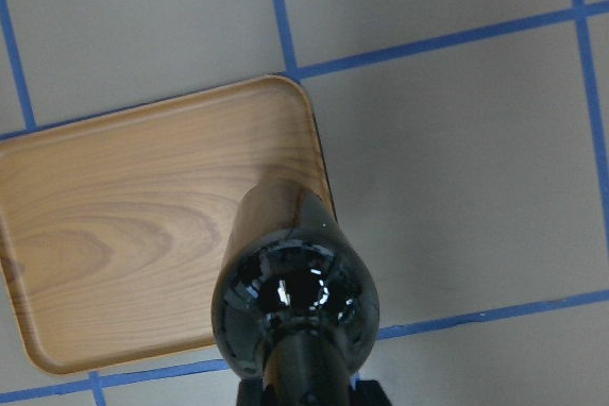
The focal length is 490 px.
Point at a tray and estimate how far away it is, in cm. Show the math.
Position in the image: (112, 207)
Edges: (134, 109), (194, 348)
Size in pixels = √((194 − 134)² + (348 − 109)²) = 246 px
Real size ≈ 22.5 cm
Distance = focal length × real size / size in pixels = 490 × 22.5 / 246 = 44.8 cm
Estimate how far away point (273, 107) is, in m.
0.429
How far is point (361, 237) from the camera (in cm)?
44.0
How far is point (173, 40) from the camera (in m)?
0.430
